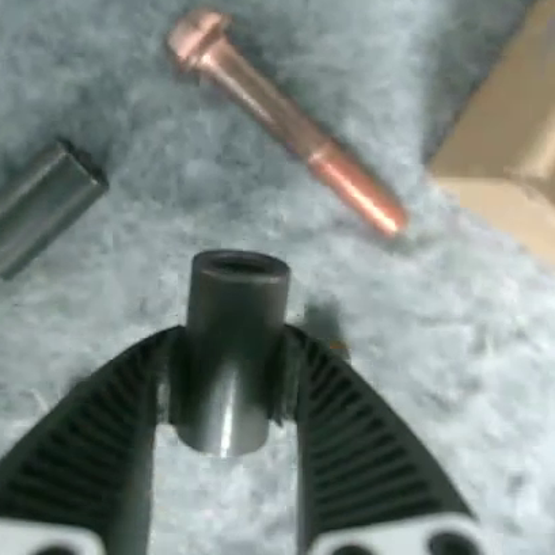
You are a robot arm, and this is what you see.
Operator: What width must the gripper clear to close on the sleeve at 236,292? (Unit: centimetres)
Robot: About 2.1 cm
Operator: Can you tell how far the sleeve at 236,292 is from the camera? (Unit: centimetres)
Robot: About 10.6 cm
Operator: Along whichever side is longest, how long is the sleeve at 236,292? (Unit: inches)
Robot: About 1.5 in
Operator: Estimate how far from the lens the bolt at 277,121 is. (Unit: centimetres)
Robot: About 14.9 cm
